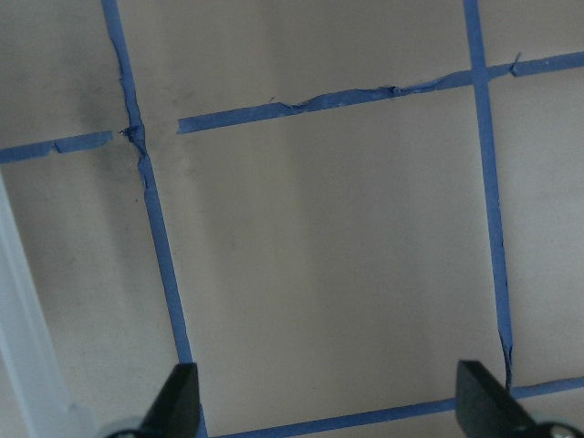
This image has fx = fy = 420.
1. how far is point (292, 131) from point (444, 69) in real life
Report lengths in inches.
4.4 in.
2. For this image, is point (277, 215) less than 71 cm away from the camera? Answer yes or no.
Yes.
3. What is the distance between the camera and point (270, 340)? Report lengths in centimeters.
31.4 cm.
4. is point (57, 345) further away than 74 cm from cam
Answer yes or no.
No.
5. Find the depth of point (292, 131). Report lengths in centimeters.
29.2 cm.
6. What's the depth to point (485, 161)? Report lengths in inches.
11.7 in.
